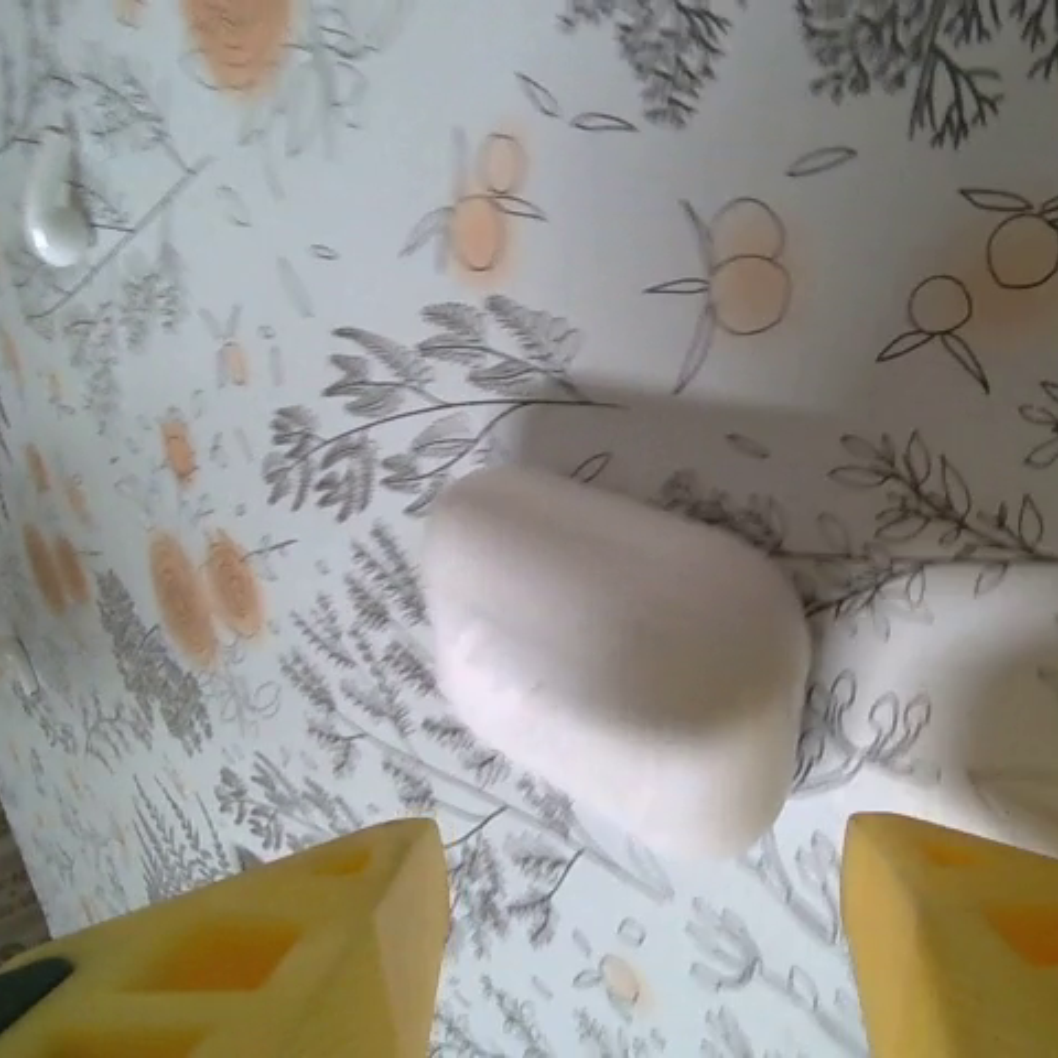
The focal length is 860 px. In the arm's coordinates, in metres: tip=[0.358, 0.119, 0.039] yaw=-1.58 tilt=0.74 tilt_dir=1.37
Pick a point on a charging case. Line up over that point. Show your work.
Charging case: pixel (620, 651)
Where the gripper would land: (699, 814)
Gap right in the picture ≈ -0.010 m
Gap up in the picture ≈ 0.019 m
Picture right, in the arm's axes = (cos(yaw), sin(yaw)) = (cos(-1.58), sin(-1.58)) = (-0.009, -1.000)
Picture up, in the arm's axes = (-sin(yaw), cos(yaw)) = (1.000, -0.009)
Move = gap right × picture right + gap up × picture up = -0.010 × (-0.009, -1.000) + 0.019 × (1.000, -0.009) = (0.019, 0.010) m
New position = tip + move = (0.358, 0.119) + (0.019, 0.010) = (0.377, 0.129) m
Length of the move = √(0.019² + 0.010²) = 0.021 m
Lined up to begin with (within 0.02 m)? 0.021 ≥ 0.02, so no
